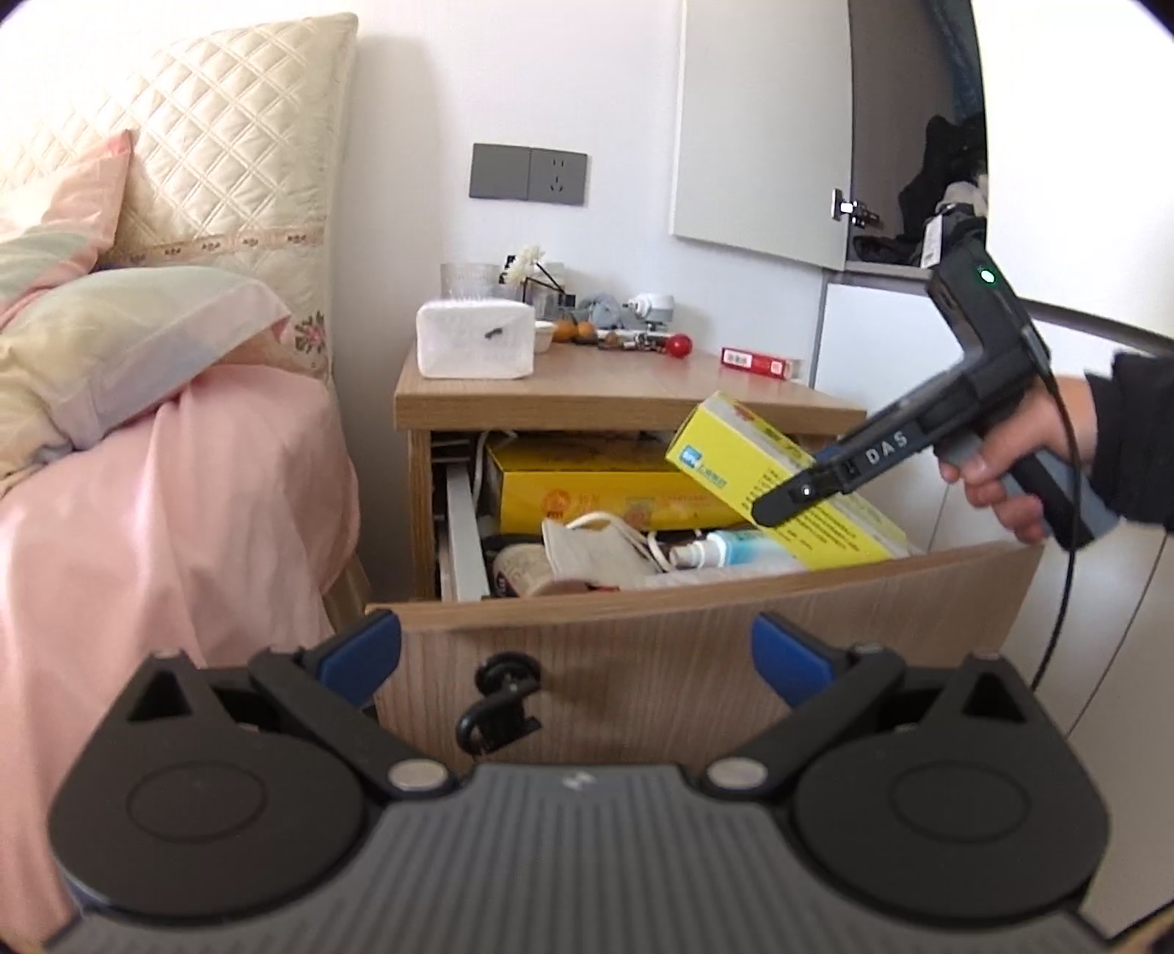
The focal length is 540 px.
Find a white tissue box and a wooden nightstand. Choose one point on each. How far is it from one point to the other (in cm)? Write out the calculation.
White tissue box: pixel (475, 340), depth ~ 39.7 cm
Wooden nightstand: pixel (610, 390), depth ~ 40.7 cm
Gap in the image plane ~ 10.9 cm
Depth gap = 40.7 - 39.7 = 1.0 cm
Straight-line distance = sqrt(gap in the image plane**2 + depth gap**2) = sqrt(10.9**2 + 1.0**2) = 10.9 cm
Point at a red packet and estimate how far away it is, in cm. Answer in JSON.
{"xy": [760, 362], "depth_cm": 58.0}
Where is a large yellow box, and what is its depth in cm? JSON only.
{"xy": [602, 485], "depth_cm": 41.6}
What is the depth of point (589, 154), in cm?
72.3
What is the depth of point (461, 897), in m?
0.040
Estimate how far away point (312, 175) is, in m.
0.534
